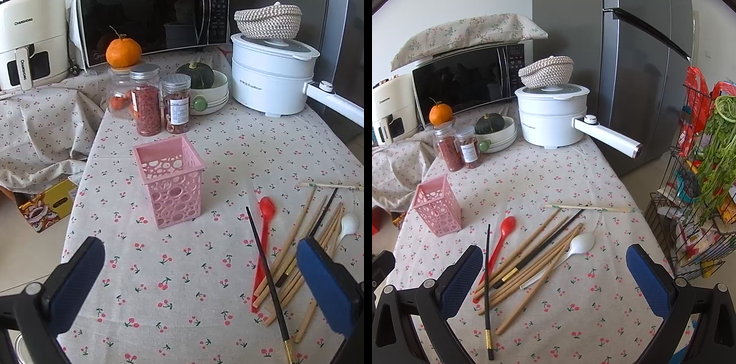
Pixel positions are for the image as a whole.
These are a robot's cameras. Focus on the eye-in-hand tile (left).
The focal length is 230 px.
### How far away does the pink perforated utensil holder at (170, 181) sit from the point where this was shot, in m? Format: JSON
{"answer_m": 0.271}

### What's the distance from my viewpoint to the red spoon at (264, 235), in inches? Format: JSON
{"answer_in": 12.1}

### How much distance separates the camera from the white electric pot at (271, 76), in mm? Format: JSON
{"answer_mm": 454}

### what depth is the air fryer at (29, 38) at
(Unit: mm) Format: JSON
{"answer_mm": 417}

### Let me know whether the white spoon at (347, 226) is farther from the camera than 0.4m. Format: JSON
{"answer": false}

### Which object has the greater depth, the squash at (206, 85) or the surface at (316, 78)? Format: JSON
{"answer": "surface at (316, 78)"}

